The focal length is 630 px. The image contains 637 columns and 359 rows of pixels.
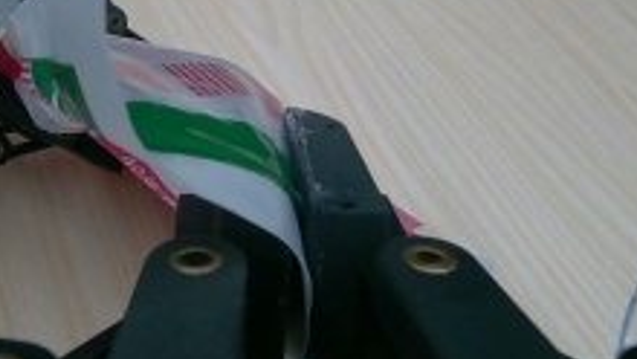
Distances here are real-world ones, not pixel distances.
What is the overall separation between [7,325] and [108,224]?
0.174 feet

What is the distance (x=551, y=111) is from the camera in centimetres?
35.7

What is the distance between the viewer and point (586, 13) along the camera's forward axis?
1.376 feet

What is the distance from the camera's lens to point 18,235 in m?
0.229

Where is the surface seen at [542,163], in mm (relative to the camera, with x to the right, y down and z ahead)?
(109, -9, 333)

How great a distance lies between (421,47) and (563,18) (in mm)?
111

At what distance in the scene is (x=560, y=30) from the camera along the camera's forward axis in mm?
400

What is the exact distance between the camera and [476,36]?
374 mm

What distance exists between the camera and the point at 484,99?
34.6 centimetres

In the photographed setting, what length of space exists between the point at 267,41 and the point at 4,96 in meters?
0.169

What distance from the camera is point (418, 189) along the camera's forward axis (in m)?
0.300

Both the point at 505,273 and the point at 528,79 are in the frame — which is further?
the point at 528,79

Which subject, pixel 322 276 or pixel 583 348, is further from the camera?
pixel 583 348

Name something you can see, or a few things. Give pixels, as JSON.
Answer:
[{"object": "packet", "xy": [201, 128]}]

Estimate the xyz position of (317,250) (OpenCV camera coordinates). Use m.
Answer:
(-0.001, 0.009, 0.082)

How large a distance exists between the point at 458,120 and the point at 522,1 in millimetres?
122

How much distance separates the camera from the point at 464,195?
1.007 feet

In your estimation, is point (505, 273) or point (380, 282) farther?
point (505, 273)
